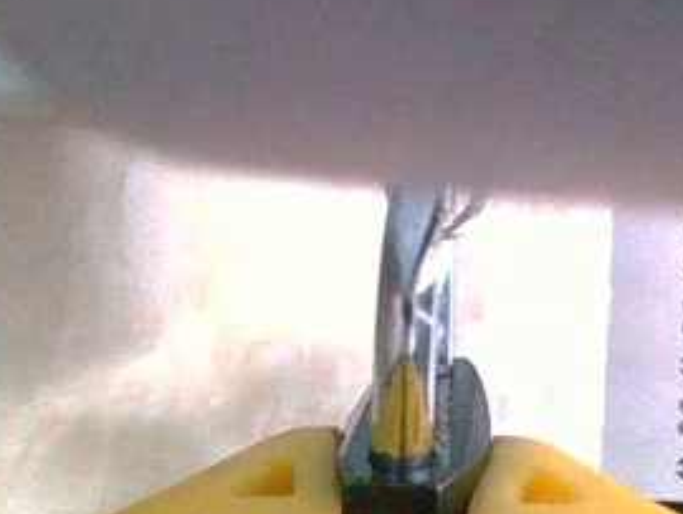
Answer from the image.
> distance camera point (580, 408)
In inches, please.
18.5 in from the camera.
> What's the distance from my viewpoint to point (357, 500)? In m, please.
Estimated at 0.080 m.
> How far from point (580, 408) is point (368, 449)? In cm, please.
About 40.7 cm, straight-line.
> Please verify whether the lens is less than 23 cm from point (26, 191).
Yes
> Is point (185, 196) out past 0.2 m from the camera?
No
